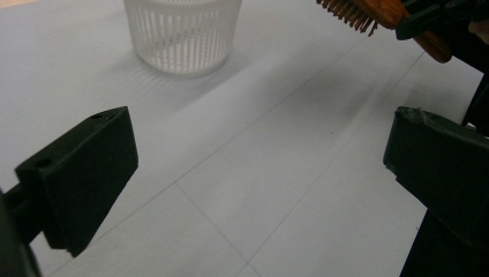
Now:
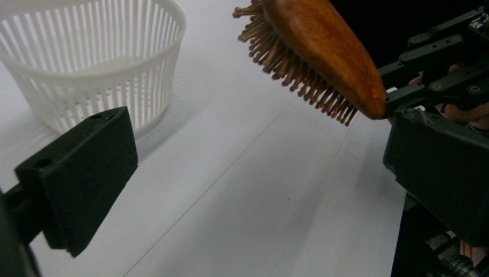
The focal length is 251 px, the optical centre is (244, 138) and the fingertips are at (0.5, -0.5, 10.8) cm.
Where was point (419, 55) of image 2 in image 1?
out of view
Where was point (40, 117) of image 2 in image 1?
[140, 54]
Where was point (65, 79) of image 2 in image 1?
[164, 6]
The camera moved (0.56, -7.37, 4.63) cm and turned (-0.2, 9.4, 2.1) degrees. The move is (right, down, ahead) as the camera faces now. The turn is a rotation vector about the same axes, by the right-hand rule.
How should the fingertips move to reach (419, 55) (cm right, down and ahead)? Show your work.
Match in image 1: out of view, so can't triangulate
Estimated depth ~ 21.0 cm
Right of the camera ~ 14.8 cm
Down from the camera ~ -7.0 cm
Offset = (right, down, depth) - fingertips = (14.8, -7.0, 21.0) - (0.5, -0.5, 10.8) = (14.3, -6.5, 10.2) cm
Is that point where the fingertips would close? no
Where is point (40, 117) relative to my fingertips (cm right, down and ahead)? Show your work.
Match in image 1: (140, 54)
Lens distortion: small
Without the rotation = (140, 54) rotated by (0.2, -9.4, -2.1) degrees = (84, 50)
Disparity in y = 50 - 117 = -67 px
Pixels from centre = 50 - 138 = -88 px
Depth = (focal length * move down - pixels from centre * move ahead) / disparity = (251 * (-7.37) - (-88) * 4.63) / (-67) = (-1849.87 - (-407.44)) / (-67) = -1442.43 / (-67) = 21.5 cm
Right of the camera ~ -17.6 cm
Down from the camera ~ -1.9 cm
Offset = (right, down, depth) - fingertips = (-17.6, -1.9, 21.5) - (0.5, -0.5, 10.8) = (-18.1, -1.4, 10.7) cm
Is that point where the fingertips would close? no
